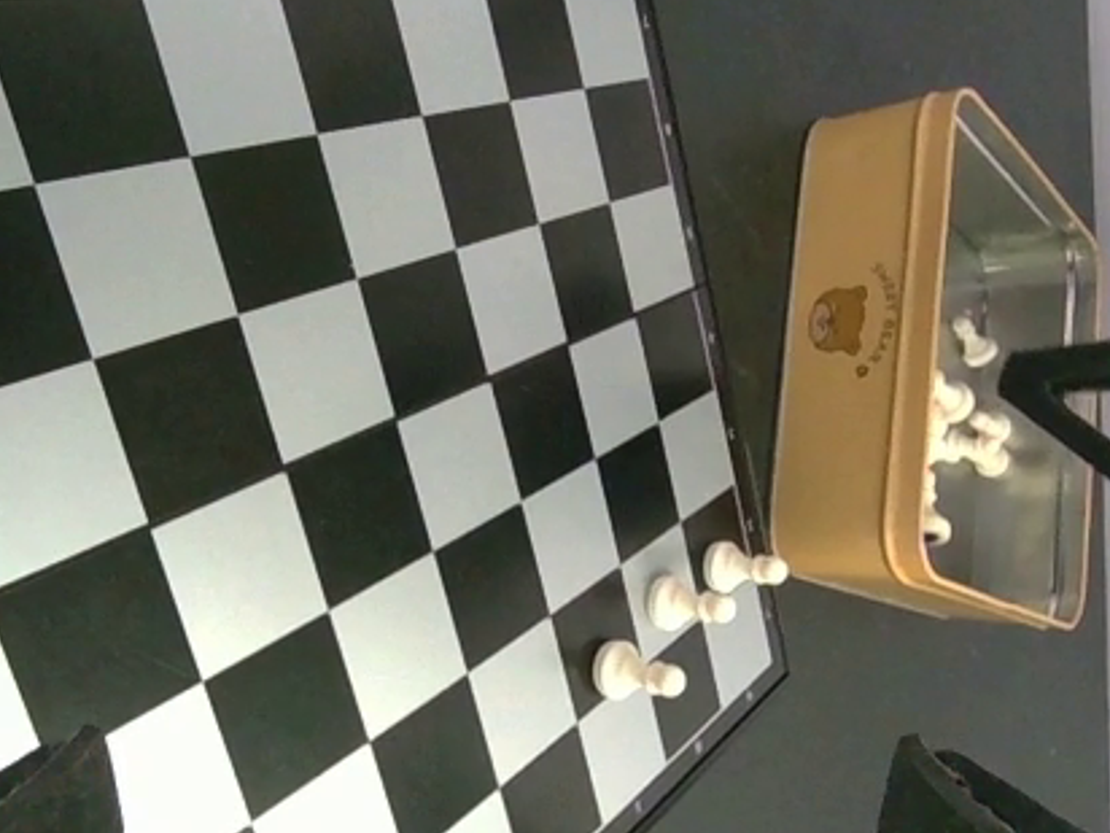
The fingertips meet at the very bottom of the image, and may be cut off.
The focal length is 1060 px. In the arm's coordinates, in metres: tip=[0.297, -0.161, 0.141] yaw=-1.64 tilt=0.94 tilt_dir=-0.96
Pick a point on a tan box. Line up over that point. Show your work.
Tan box: at (858, 365)
Going straight down, the gripper lands at: (3, 675)
Error right in the image: about 0.278 m
Error up in the image: about 0.083 m
Image right, in the arm's axes = (cos(yaw), sin(yaw)) = (cos(-1.64), sin(-1.64)) = (-0.069, -0.998)
Image up, in the arm's axes = (-sin(yaw), cos(yaw)) = (0.998, -0.069)
Move = error right * image right + error up * image up = 0.278 * (-0.069, -0.998) + 0.083 * (0.998, -0.069) = (0.064, -0.283) m
Target = tip + move = (0.297, -0.161) + (0.064, -0.283) = (0.361, -0.444) m
Distance to move = sqrt(0.064^2 + (-0.283)^2) = 0.290 m
Lined up before the move (within 0.02 m)? 0.290 >= 0.02, so no
